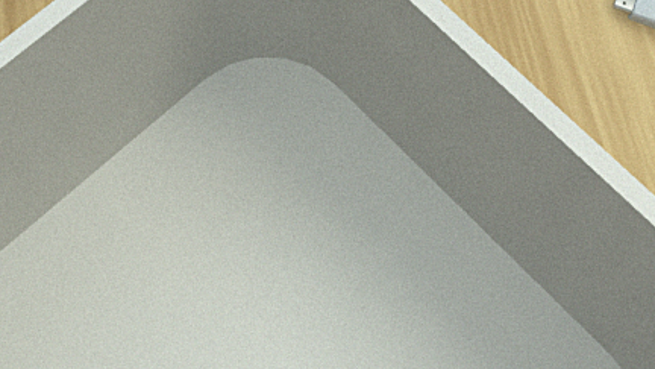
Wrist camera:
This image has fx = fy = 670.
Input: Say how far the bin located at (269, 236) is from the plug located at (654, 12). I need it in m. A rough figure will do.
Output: roughly 0.16 meters
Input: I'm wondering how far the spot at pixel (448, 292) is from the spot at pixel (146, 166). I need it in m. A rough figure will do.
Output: roughly 0.11 meters
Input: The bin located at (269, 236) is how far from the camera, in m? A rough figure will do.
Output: roughly 0.22 meters
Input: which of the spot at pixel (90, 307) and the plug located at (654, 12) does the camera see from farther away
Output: the plug located at (654, 12)
